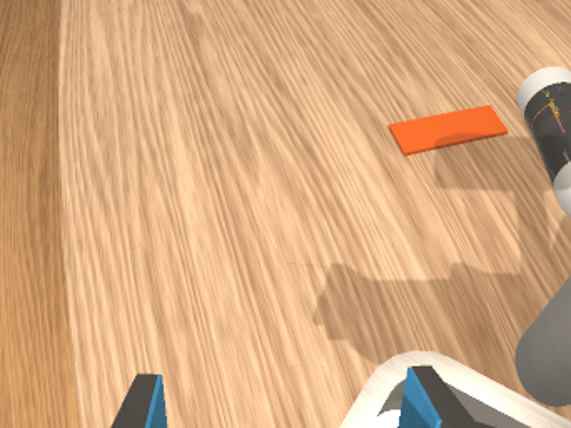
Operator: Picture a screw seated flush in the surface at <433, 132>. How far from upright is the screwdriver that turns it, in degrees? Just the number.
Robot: 0
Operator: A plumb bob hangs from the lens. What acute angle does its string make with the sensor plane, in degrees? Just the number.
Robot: 55
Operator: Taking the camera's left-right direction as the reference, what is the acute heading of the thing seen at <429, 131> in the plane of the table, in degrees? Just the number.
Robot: 15
